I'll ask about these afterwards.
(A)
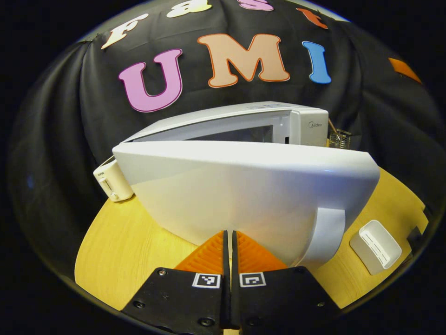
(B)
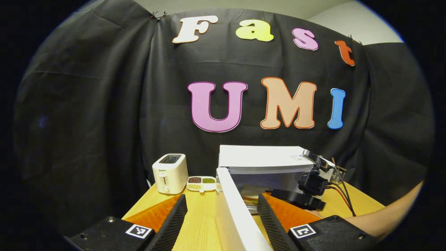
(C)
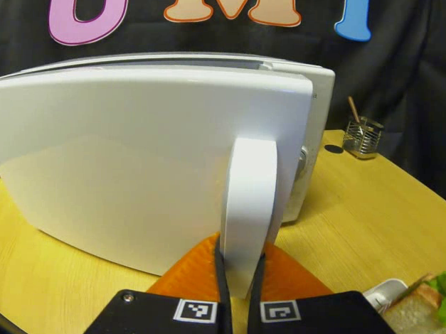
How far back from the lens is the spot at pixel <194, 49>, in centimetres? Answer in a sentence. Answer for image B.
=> Looking through the camera, the spot at pixel <194, 49> is about 73.0 centimetres away.
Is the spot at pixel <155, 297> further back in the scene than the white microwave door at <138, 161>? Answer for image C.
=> No
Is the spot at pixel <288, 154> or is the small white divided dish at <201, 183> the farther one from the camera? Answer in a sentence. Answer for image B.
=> Comparing the spot at pixel <288, 154> with the small white divided dish at <201, 183>, the object at greater depth is the small white divided dish at <201, 183>.
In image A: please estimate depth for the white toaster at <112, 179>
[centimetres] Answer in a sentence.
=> Seen from the camera, the white toaster at <112, 179> lies at a depth of 39.0 centimetres.
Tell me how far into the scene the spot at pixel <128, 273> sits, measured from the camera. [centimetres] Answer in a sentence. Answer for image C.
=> The z-distance from the camera to the spot at pixel <128, 273> is 23.5 centimetres.
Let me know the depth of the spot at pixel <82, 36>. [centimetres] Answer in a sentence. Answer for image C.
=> The distance from the camera to the spot at pixel <82, 36> is 40.2 centimetres.
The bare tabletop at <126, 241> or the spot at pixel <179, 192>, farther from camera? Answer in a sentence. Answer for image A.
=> Out of the bare tabletop at <126, 241> and the spot at pixel <179, 192>, the one further from the camera is the bare tabletop at <126, 241>.
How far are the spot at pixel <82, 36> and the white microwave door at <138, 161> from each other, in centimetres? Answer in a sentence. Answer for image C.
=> Between the spot at pixel <82, 36> and the white microwave door at <138, 161>, the distance is 56.0 centimetres.
